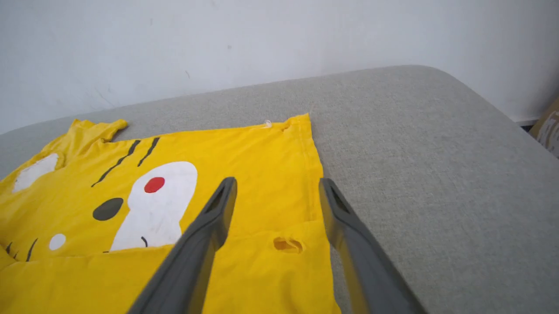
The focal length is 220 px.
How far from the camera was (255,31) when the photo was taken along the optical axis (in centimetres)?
49.2

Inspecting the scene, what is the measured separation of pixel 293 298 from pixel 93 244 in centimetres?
20.5

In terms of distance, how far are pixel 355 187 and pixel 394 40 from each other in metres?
0.466

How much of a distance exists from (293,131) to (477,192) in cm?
20.3

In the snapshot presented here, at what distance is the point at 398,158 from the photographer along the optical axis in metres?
0.242

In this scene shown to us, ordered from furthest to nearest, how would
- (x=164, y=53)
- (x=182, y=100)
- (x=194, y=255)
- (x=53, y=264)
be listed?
1. (x=164, y=53)
2. (x=182, y=100)
3. (x=53, y=264)
4. (x=194, y=255)

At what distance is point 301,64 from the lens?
0.553 meters

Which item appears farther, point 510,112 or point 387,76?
point 510,112

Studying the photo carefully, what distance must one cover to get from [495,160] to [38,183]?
572 mm

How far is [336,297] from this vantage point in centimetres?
16.5

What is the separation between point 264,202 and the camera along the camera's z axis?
0.218 m

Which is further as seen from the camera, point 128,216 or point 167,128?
point 167,128

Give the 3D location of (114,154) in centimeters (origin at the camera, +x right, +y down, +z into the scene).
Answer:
(-23.3, -0.3, 30.2)

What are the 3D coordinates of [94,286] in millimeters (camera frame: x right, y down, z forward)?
(-164, 117, 184)

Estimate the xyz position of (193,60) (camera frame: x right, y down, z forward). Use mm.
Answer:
(-214, -240, 538)

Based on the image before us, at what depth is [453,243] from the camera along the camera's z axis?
0.178 metres

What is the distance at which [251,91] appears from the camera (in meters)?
0.413

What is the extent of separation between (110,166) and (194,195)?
0.485 ft

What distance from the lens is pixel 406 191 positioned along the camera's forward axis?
0.700ft

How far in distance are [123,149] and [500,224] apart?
1.450 feet

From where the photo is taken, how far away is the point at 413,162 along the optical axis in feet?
0.772

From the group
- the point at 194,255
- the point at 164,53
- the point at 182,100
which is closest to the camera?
the point at 194,255
